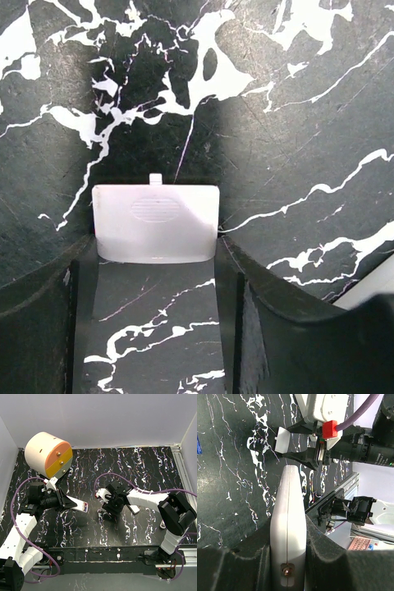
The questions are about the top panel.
the small white battery cover at (157, 223) aperture needed - 0.048 m.
